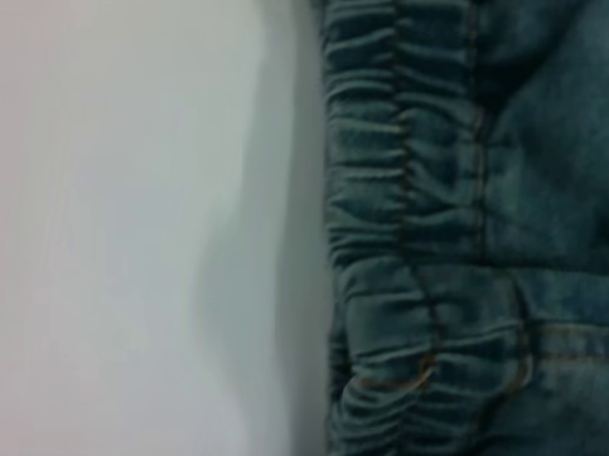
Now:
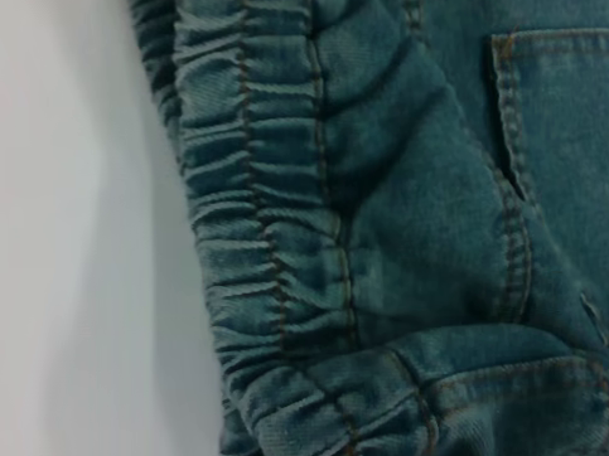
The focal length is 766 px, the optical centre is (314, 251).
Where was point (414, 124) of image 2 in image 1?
[571, 18]
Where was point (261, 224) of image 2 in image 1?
[397, 108]
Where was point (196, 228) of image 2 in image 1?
[329, 106]
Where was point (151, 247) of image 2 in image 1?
[285, 123]
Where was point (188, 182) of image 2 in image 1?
[328, 57]
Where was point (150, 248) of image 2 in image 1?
[284, 125]
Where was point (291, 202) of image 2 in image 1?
[435, 88]
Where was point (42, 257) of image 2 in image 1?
[179, 119]
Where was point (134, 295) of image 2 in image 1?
[265, 171]
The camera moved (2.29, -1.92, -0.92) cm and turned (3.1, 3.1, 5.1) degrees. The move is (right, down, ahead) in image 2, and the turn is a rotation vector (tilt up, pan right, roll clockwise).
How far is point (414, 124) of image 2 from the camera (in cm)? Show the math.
Same point in image 1: (571, 18)
Lens distortion: small
With the camera's turn undone = (571, 18) rotated by (-3.1, -3.1, -5.1) degrees = (503, 46)
Parallax in x = 503 − 414 = 89 px
Pixels from centre = 503 − 314 = 189 px
Depth = (focal length × move right − pixels from centre × move ahead) / parallax = (766 × 2.29 − 189 × (-0.92)) / 89 = (1754.14 − (-173.88)) / 89 = 1928.02 / 89 = 21.7 cm
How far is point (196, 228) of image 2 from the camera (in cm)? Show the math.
Same point in image 1: (329, 106)
Lens distortion: small
With the camera's turn undone = (329, 106) rotated by (-3.1, -3.1, -5.1) degrees = (277, 149)
Parallax in x = 277 − 196 = 81 px
Pixels from centre = 277 − 314 = -37 px
Depth = (focal length × move right − pixels from centre × move ahead) / parallax = (766 × 2.29 − (-37) × (-0.92)) / 81 = (1754.14 − 34.04) / 81 = 1720.1 / 81 = 21.2 cm
